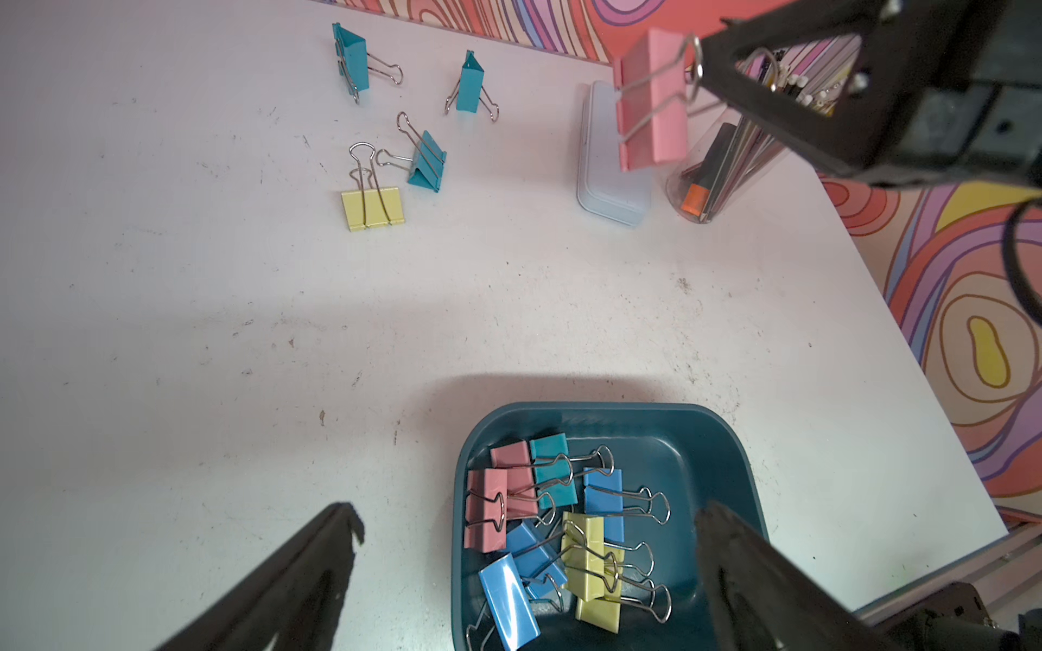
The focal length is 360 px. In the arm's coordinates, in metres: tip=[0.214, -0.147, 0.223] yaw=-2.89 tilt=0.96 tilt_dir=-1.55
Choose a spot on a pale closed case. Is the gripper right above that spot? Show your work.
Pale closed case: pixel (610, 180)
Spot straight below the gripper: (435, 515)
Offset right in the image: about 0.165 m
Offset up in the image: about 0.333 m
Image right, in the arm's axes = (cos(yaw), sin(yaw)) = (cos(-2.89), sin(-2.89)) = (-0.969, -0.249)
Image up, in the arm's axes = (-sin(yaw), cos(yaw)) = (0.249, -0.969)
Move = offset right * image right + offset up * image up = 0.165 * (-0.969, -0.249) + 0.333 * (0.249, -0.969) = (-0.077, -0.364) m
Target = tip + move = (0.214, -0.147) + (-0.077, -0.364) = (0.137, -0.511) m
Distance to move = sqrt((-0.077)^2 + (-0.364)^2) = 0.372 m
Lined up (within 0.02 m)? 0.372 >= 0.02, so no
